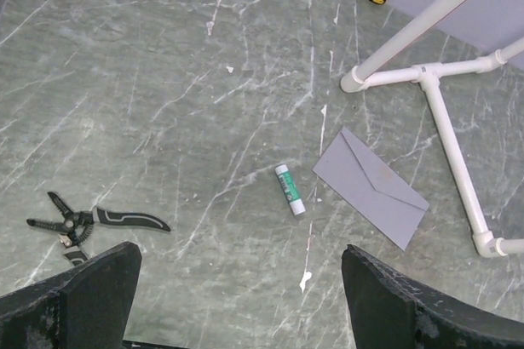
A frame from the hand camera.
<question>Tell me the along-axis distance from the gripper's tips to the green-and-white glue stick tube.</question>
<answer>13.2 inches</answer>
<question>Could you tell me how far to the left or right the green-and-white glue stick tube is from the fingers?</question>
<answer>right 1.8 inches</answer>
